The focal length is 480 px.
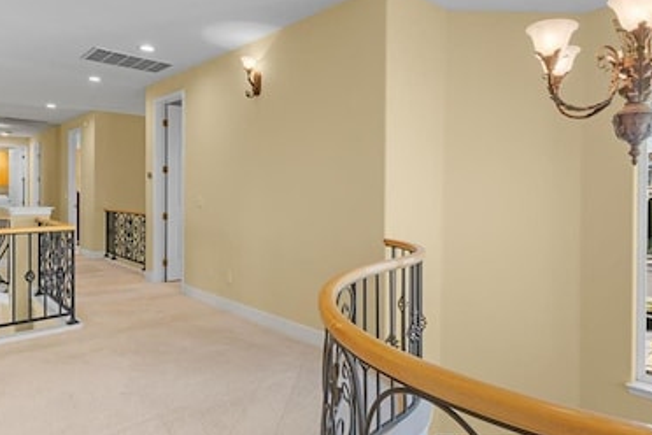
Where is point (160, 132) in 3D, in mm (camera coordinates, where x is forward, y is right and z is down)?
(6981, -2292, -1216)

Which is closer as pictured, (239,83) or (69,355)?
(69,355)

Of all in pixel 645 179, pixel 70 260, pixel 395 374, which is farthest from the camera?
pixel 70 260

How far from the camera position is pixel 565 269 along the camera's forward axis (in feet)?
13.5

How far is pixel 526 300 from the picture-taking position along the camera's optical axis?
418 cm

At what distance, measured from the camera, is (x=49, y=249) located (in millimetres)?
5402

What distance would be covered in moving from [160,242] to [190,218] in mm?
1103

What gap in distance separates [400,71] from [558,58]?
1597 millimetres

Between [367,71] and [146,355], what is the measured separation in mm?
2816

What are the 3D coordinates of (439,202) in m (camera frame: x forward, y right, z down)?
(4.10, 0.99, -0.14)

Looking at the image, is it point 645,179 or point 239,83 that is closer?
point 645,179

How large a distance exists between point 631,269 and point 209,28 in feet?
14.2

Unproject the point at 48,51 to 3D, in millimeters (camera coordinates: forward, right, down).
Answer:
(5578, -3049, -1856)

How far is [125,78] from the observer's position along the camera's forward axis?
671cm

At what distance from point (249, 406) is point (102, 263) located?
6707 millimetres

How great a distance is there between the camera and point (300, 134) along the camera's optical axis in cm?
440

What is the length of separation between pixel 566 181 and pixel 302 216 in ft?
7.79

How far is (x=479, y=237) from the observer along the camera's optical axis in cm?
416

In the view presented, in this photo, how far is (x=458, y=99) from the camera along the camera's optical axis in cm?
409

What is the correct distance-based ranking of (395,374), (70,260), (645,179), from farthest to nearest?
1. (70,260)
2. (645,179)
3. (395,374)

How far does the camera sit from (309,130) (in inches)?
169

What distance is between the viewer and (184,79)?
6.27 metres
